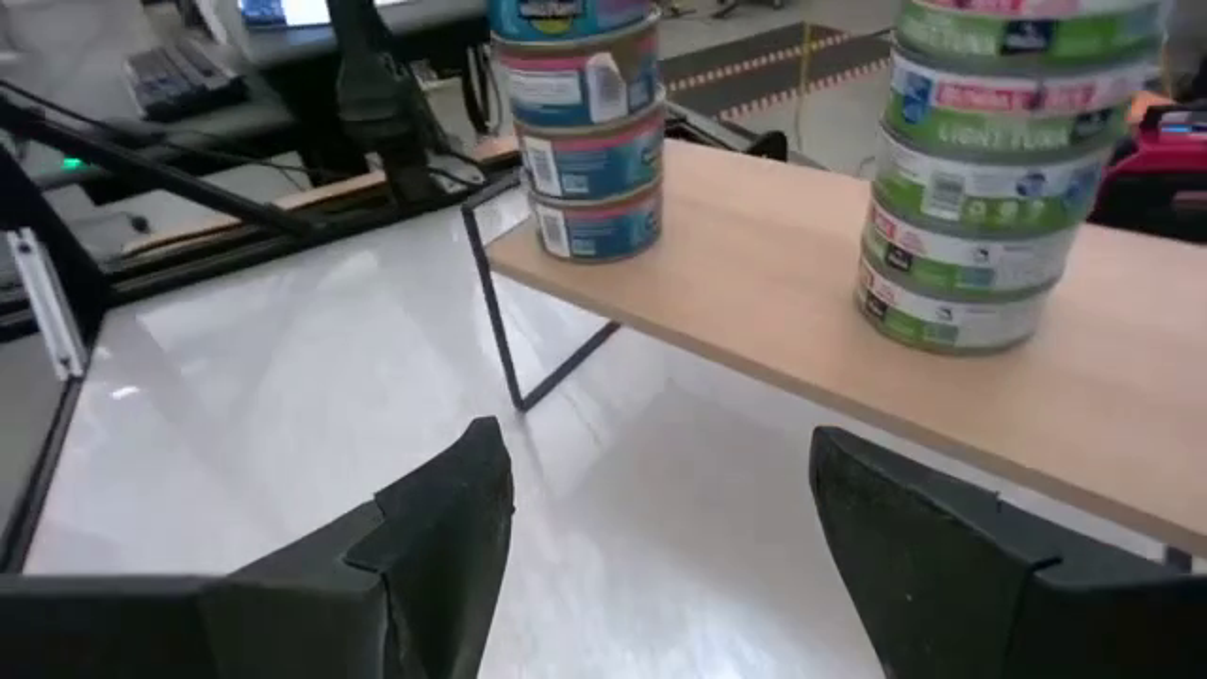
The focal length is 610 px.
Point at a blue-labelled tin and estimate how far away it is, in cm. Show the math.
Position in the image: (579, 82)
Opposite edges: (508, 86), (658, 64)
Apparent size = sqrt((658 - 508)^2 + (86 - 64)^2) = 152 px
Physical size: about 7.7 cm
Distance = focal length * physical size / apparent size = 610 * 7.7 / 152 = 30.9 cm
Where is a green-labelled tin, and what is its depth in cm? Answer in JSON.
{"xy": [1025, 198], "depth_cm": 22.2}
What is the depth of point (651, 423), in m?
0.471
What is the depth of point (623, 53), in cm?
29.1
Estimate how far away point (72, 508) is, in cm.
47.0
